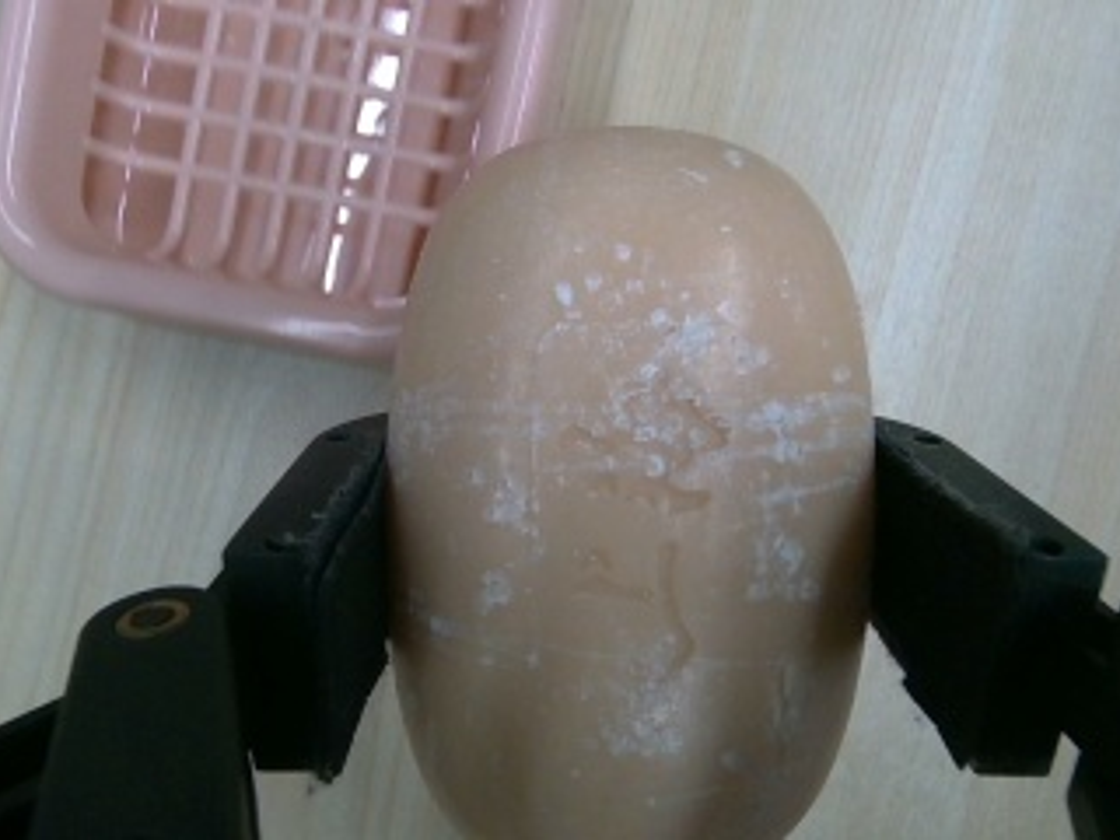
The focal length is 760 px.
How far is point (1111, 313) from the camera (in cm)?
14.9
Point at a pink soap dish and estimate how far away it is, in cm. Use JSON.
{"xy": [232, 145], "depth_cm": 13.8}
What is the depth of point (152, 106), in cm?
13.4
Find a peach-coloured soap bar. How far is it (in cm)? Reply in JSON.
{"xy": [631, 404], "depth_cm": 7.3}
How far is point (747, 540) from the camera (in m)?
0.075
